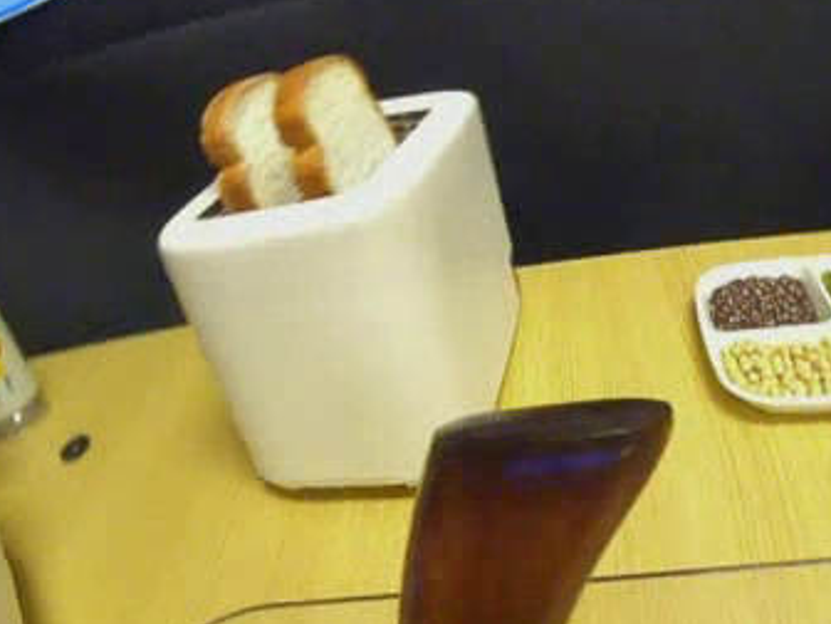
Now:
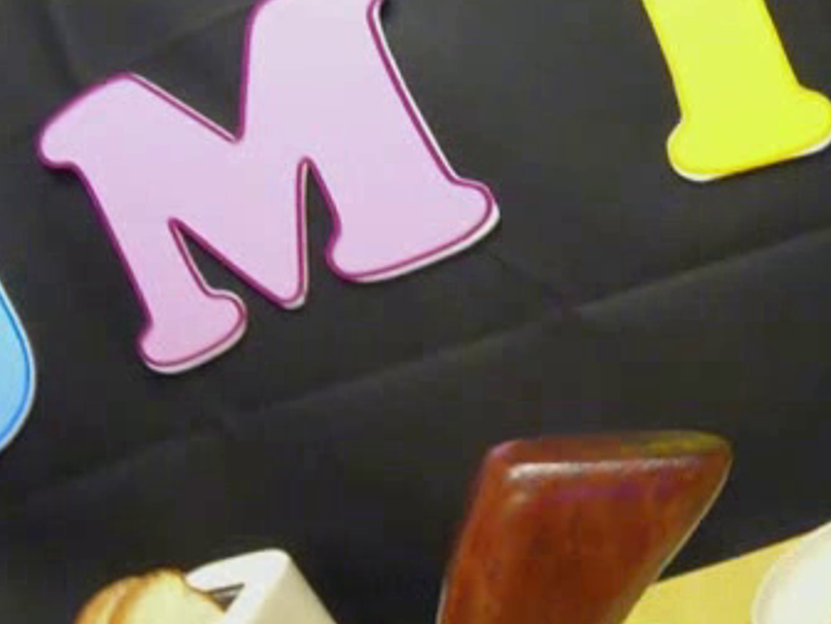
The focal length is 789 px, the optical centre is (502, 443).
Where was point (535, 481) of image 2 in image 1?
moved
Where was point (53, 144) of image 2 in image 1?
out of view
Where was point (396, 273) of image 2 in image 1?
out of view
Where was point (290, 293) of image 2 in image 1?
out of view
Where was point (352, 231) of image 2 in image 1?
out of view
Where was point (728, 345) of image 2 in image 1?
out of view
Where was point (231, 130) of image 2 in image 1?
out of view
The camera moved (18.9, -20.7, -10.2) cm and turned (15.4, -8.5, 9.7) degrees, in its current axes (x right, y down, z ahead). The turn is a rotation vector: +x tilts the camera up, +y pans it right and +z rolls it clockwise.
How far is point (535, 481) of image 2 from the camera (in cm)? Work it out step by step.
Same point in image 1: it moved, so can't triangulate
Depth ~ 9.5 cm
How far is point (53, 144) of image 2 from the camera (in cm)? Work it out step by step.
Same point in image 1: out of view, so can't triangulate
Depth ~ 61.5 cm
